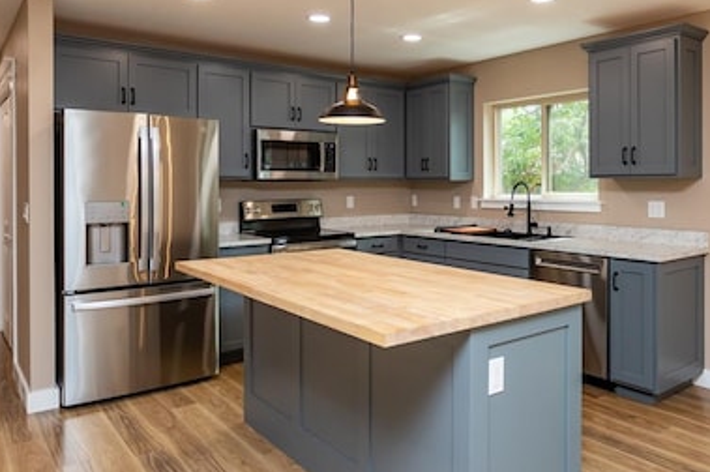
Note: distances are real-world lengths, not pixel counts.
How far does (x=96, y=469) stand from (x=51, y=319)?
115 cm

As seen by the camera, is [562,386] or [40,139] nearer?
[562,386]

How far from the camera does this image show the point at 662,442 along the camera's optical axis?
2.94m

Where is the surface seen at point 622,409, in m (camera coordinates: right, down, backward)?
(1.55, 1.00, -3.40)

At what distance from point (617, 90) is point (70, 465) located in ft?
12.2

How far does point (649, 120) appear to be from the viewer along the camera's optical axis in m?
3.60

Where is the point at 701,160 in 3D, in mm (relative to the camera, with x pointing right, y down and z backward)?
(2222, -483, -3613)

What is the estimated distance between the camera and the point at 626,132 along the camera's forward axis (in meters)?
3.73

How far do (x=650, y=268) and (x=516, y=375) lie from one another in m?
1.75

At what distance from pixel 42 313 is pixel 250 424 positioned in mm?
1417

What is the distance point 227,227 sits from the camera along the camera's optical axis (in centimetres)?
519

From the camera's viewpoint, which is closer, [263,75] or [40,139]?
[40,139]

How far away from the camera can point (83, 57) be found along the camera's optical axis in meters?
4.15

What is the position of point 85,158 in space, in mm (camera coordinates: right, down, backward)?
(-1545, -462, -3676)

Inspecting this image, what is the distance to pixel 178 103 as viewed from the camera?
14.9 feet

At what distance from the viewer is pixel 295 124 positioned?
5111 mm

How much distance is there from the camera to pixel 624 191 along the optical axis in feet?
13.5

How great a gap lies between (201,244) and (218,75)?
1402 millimetres

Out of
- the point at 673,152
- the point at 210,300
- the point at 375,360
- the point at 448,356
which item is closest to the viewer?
the point at 448,356

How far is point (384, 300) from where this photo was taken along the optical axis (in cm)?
210

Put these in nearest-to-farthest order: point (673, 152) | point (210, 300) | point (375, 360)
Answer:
point (375, 360) < point (673, 152) < point (210, 300)

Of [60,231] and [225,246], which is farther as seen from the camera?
[225,246]

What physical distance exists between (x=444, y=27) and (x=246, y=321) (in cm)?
238
